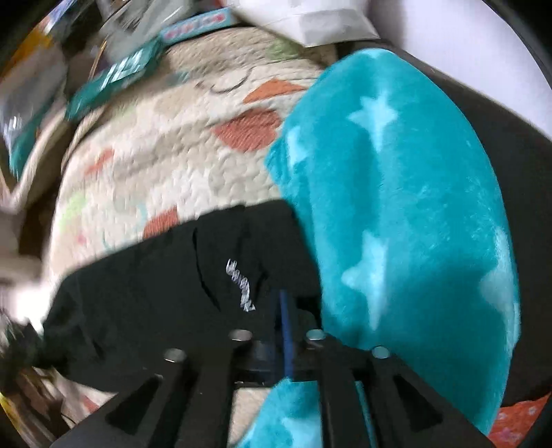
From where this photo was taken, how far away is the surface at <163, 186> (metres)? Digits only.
0.245
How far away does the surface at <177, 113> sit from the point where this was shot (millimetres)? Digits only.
275
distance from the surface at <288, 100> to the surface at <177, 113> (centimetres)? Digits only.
17.7
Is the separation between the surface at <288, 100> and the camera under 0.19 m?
No.
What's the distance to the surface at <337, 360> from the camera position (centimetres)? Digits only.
6.3
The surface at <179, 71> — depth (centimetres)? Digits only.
33.6
